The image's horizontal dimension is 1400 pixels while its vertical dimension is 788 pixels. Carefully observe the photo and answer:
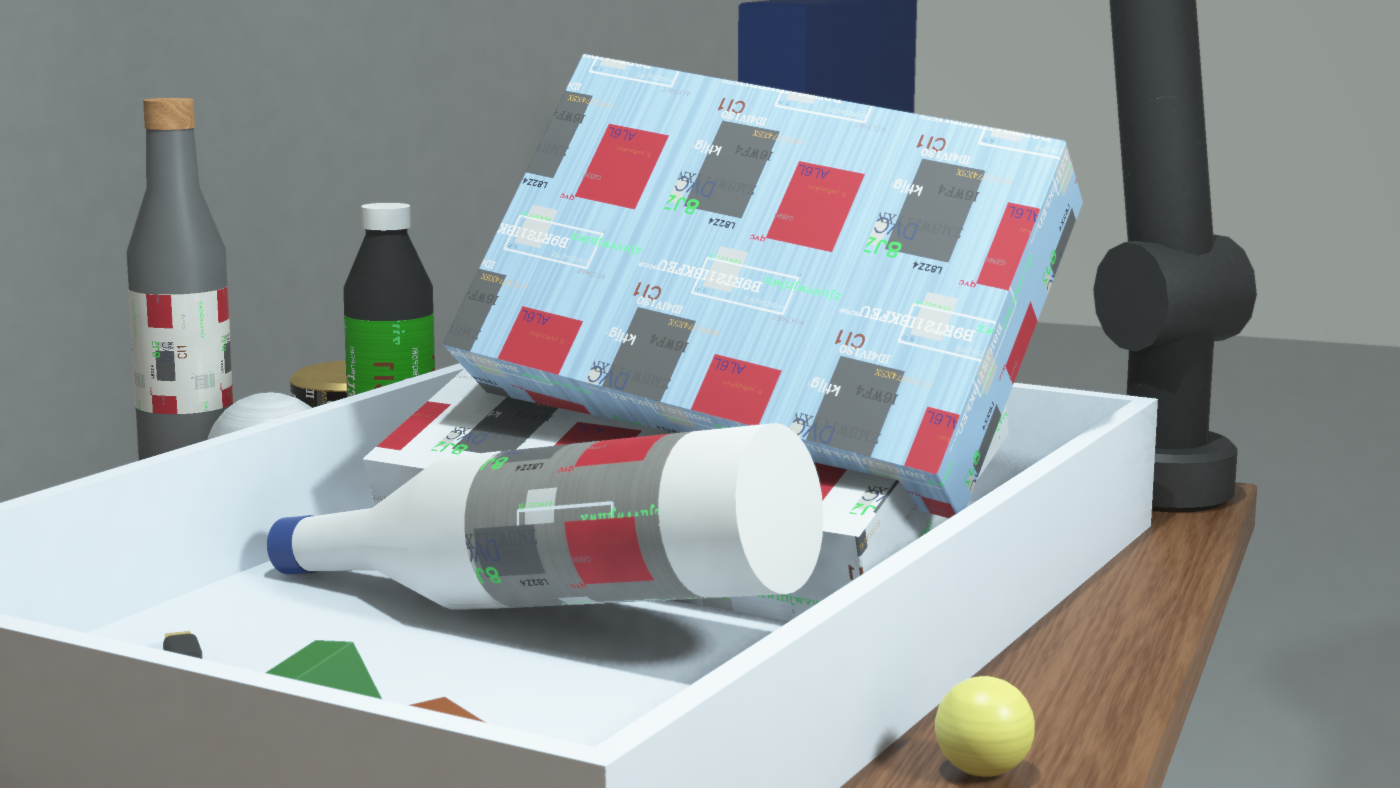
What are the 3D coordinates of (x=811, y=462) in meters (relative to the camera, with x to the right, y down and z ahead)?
(0.051, 0.031, 0.929)

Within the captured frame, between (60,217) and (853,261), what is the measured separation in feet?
9.306

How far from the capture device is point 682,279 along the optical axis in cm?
104.6

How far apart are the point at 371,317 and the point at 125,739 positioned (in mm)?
529

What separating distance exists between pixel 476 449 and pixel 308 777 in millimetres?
383

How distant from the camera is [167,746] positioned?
73.4 cm

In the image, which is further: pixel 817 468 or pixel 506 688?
pixel 817 468

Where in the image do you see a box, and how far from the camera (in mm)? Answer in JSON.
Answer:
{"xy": [773, 270], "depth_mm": 1031}

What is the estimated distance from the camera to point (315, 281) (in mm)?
4116

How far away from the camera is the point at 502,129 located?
178.78 inches

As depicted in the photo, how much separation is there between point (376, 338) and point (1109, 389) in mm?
3728

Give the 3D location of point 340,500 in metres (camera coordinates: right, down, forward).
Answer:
(-0.201, 0.060, 1.135)

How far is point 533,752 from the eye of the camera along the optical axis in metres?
0.653

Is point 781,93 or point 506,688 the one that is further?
point 781,93

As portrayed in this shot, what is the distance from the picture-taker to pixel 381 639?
96.6 cm

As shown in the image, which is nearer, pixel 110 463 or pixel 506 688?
pixel 506 688

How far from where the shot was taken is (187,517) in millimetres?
1027

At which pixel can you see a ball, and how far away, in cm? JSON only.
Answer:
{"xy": [984, 726], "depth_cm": 79.9}

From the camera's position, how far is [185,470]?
102.2 cm
